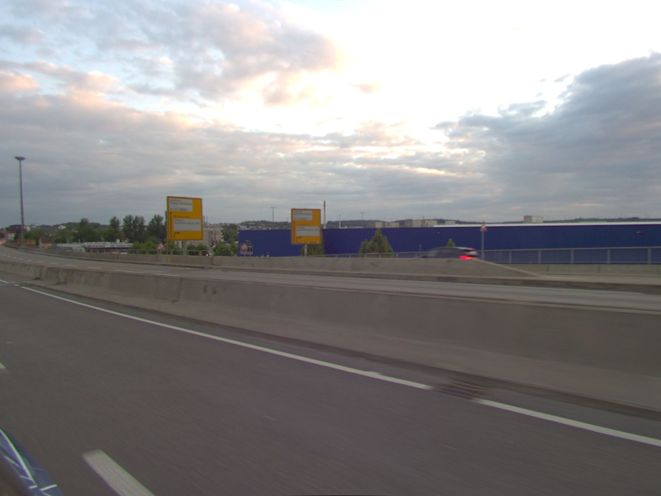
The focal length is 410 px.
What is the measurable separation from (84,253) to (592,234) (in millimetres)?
59595

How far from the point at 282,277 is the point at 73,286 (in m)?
8.77

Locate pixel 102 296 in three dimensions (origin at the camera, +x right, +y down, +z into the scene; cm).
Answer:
(-717, 147, 1319)

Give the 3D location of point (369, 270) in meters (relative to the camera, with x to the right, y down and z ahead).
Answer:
(1.77, 0.96, 18.27)

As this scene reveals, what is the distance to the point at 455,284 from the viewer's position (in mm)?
14732

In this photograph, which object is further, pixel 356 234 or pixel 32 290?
pixel 356 234

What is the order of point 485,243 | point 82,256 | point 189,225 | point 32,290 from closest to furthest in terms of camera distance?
point 32,290, point 189,225, point 82,256, point 485,243

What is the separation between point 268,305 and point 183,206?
2865 centimetres

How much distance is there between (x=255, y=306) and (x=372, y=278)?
9.60 metres

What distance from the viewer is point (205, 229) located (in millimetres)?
35240

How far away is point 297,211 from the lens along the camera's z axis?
4205cm

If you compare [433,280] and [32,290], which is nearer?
[433,280]

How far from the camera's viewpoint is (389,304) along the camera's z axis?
617cm

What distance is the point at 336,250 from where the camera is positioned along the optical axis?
73.4m

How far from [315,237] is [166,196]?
49.4 feet

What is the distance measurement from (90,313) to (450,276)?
460 inches

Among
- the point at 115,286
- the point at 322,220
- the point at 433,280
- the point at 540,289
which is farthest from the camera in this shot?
the point at 322,220

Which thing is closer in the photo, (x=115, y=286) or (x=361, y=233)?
(x=115, y=286)

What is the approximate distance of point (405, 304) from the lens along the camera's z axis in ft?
19.8

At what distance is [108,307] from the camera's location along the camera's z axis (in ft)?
37.9

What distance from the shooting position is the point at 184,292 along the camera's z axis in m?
10.6

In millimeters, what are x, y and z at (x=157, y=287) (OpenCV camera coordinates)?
(-4806, 1068, 11599)

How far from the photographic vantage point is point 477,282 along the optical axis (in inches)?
560
